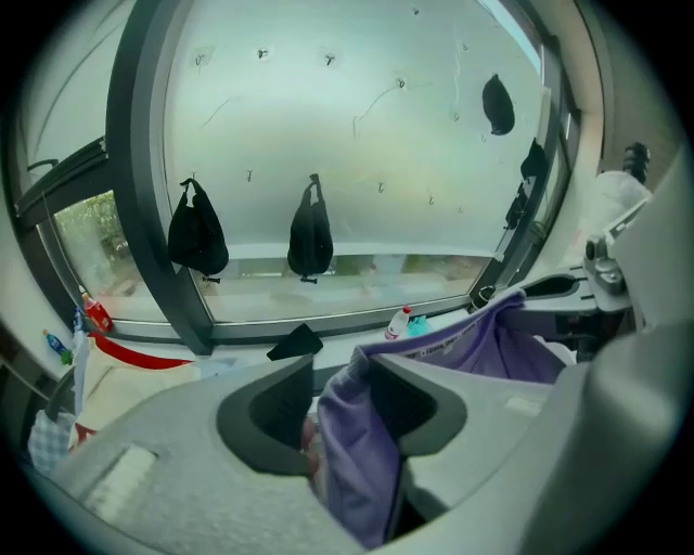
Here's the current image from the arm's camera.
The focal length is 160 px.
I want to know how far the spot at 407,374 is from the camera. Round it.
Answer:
7 centimeters
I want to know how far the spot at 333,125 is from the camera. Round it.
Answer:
31 centimeters
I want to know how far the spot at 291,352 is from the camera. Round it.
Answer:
58 centimeters
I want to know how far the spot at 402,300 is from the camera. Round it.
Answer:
86 centimeters
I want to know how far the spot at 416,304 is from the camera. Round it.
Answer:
89 centimeters
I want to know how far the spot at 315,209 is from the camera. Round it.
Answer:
41 centimeters
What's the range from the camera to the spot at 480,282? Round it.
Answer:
97 centimeters
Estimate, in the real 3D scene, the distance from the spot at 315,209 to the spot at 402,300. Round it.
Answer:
68 centimeters
